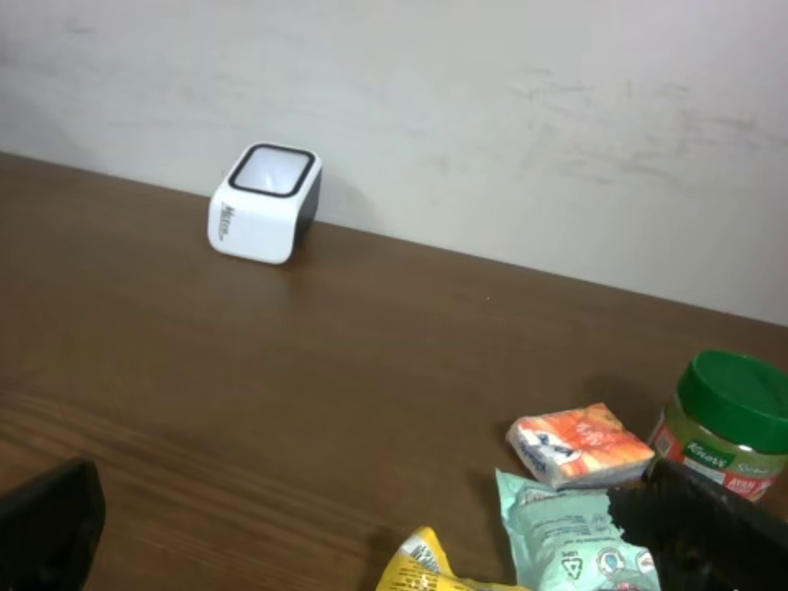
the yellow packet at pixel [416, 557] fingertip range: 6.6 inches
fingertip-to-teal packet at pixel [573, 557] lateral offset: right by 3.8 inches
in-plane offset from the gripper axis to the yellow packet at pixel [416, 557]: right by 0.9 inches; down by 5.3 inches
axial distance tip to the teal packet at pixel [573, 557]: 4.0 inches
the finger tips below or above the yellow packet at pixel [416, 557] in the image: above
